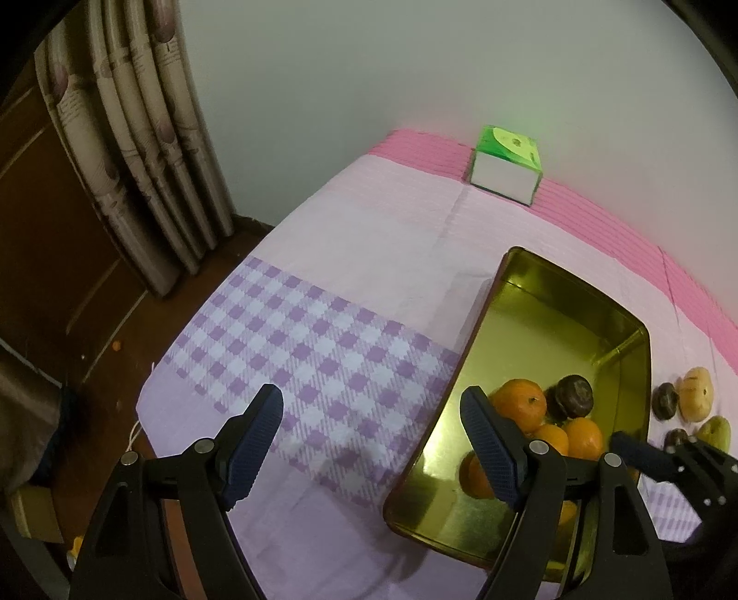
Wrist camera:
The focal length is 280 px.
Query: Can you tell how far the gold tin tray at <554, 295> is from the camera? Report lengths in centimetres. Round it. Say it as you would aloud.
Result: Twenty-three centimetres
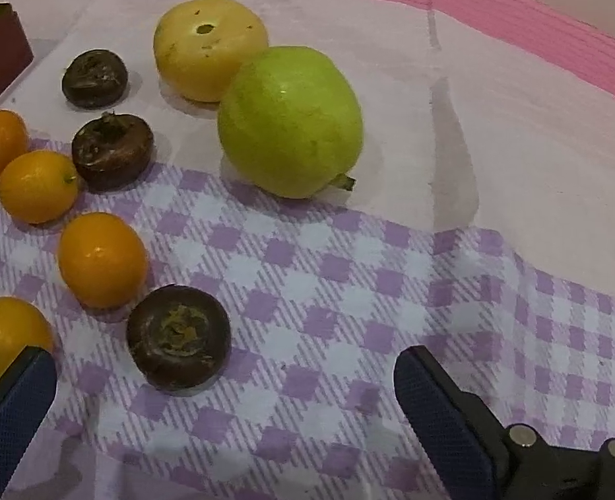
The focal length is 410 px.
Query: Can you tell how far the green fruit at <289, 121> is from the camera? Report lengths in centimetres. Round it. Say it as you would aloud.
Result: Fifteen centimetres
